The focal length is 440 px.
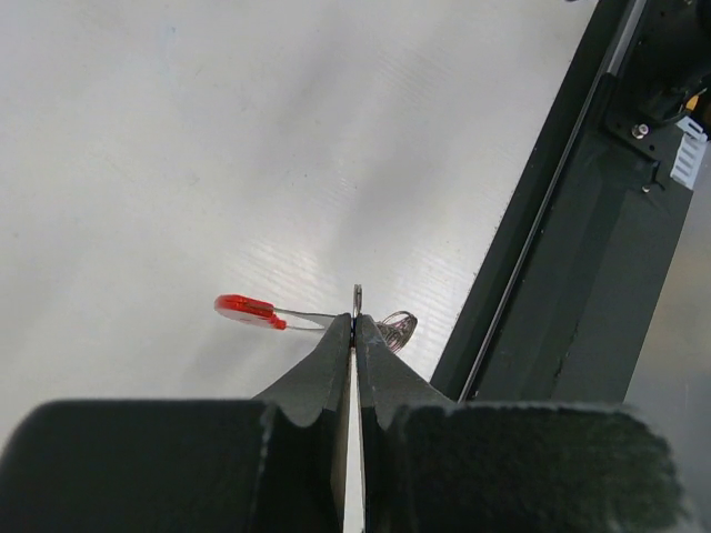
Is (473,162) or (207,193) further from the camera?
(473,162)

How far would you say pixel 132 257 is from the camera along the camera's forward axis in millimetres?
298

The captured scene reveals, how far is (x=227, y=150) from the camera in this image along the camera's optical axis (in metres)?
0.323

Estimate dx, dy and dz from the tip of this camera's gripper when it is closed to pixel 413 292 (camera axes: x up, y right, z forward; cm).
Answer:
(0.2, 4.5, 19.3)

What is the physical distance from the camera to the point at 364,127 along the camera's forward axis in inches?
13.78

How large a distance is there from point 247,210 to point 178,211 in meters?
0.048

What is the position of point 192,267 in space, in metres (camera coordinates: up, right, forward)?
(0.004, -0.117, 0.307)

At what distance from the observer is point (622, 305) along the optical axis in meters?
0.379

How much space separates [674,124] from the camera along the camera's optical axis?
416mm

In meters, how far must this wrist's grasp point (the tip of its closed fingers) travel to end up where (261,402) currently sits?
0.116

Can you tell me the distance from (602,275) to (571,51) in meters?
0.215

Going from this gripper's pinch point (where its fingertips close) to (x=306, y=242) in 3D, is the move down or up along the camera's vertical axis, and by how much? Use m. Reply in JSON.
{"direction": "up", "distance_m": 0.040}

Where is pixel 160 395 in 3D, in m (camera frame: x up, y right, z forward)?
(-0.082, -0.133, 0.292)

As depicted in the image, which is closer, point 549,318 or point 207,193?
point 207,193

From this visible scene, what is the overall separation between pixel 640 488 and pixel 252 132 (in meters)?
0.337

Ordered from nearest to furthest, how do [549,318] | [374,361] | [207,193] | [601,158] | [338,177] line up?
[374,361], [207,193], [338,177], [549,318], [601,158]

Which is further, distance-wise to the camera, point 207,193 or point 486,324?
point 486,324

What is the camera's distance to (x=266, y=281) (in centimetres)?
31.7

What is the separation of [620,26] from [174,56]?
16.54 inches

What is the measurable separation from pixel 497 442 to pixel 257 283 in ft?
0.969

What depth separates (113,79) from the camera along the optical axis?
0.310 meters

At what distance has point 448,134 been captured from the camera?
1.203ft

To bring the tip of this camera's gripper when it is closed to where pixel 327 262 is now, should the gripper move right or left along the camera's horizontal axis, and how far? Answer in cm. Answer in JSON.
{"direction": "left", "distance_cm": 2.2}

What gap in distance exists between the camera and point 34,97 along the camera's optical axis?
29.7cm

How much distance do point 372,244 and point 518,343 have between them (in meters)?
0.144

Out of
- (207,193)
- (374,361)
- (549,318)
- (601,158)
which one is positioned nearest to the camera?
(374,361)

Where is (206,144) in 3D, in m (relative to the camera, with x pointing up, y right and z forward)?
(0.094, -0.112, 0.319)
